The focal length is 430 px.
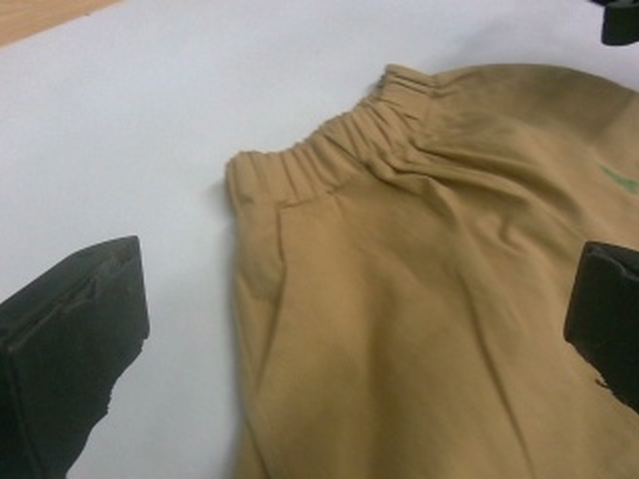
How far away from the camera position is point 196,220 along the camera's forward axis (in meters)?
0.235

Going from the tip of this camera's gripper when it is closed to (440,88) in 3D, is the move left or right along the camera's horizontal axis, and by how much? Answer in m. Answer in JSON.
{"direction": "right", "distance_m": 0.080}

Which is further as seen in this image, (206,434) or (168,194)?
(168,194)

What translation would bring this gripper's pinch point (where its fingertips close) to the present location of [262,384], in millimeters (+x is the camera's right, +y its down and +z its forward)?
(-34, 57, 77)

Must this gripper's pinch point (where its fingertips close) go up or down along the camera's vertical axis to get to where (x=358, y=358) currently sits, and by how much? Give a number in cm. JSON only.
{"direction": "down", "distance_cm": 4.8}

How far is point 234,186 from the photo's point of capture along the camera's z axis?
9.50 inches

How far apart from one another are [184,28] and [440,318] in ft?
0.952

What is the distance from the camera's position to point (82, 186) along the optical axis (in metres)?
0.238

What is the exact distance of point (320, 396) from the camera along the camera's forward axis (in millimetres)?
190

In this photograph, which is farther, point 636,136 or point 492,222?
point 636,136

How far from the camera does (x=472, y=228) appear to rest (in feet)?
0.730

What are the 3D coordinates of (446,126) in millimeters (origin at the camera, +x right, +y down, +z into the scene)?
(85, -76, 291)

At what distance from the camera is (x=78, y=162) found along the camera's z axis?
0.247 meters

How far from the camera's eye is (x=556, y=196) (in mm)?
228

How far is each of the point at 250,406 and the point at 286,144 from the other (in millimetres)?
163

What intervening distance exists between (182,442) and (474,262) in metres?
0.153

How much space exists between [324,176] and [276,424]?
136 mm

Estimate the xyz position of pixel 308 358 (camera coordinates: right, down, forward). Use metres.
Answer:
(-0.005, 0.055, 0.199)

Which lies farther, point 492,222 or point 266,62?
point 266,62

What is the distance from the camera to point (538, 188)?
0.232 meters

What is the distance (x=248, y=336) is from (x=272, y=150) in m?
0.125

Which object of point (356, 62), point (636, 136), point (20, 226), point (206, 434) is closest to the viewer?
point (206, 434)

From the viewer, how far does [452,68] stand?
1.154 feet

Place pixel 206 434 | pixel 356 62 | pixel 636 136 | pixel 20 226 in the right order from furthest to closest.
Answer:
pixel 356 62 → pixel 636 136 → pixel 20 226 → pixel 206 434

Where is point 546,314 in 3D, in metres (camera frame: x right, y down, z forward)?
(0.105, 0.035, 0.202)

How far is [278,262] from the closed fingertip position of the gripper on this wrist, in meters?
0.114

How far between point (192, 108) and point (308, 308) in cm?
16.2
